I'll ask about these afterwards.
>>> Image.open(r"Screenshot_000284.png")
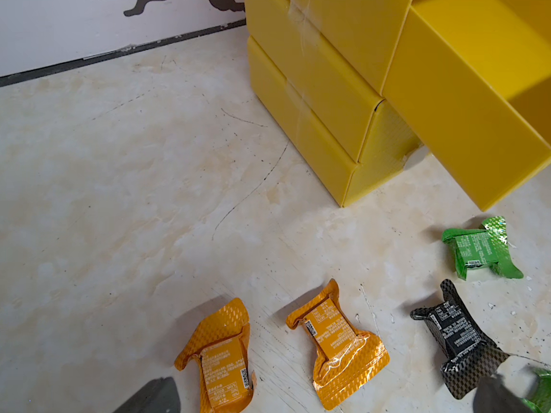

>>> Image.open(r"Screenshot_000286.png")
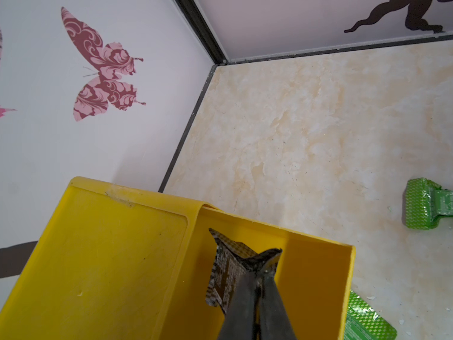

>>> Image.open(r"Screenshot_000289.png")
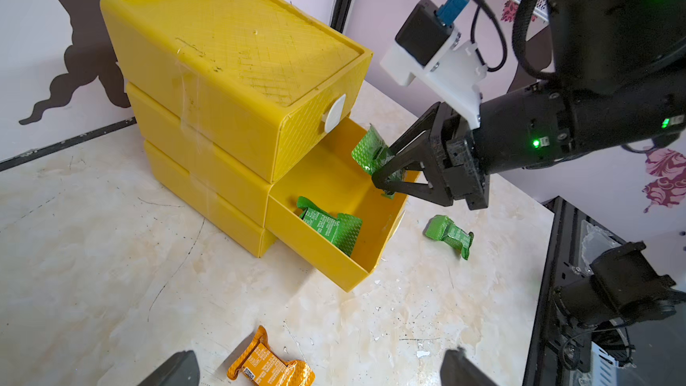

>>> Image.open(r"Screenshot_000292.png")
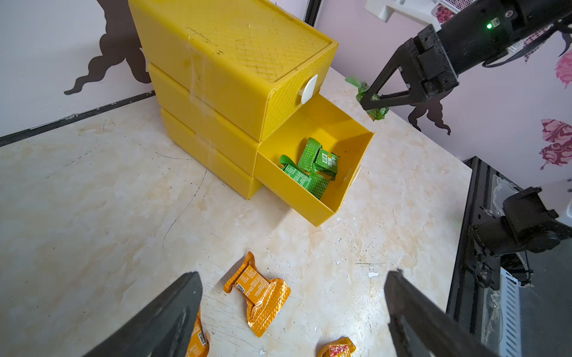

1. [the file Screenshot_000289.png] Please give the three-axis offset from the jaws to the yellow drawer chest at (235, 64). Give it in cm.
6.7 centimetres to the left, 9.5 centimetres up and 19.6 centimetres forward, relative to the hand.
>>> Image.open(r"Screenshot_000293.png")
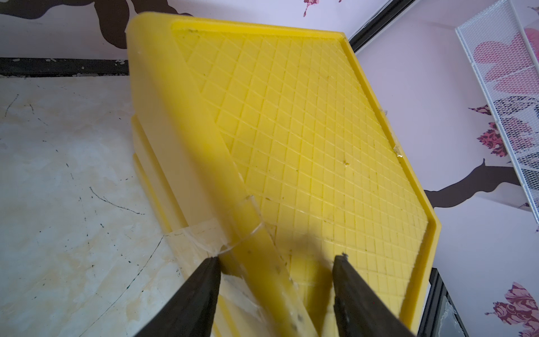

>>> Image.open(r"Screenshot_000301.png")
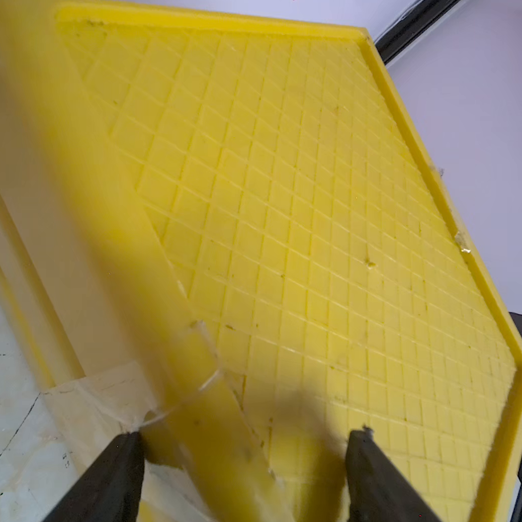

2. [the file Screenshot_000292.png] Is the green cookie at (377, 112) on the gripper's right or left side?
My answer: right.
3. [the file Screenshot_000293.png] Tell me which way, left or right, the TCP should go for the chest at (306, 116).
I'm going with right.
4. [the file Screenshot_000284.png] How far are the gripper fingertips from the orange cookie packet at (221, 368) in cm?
Something like 19.1 centimetres.
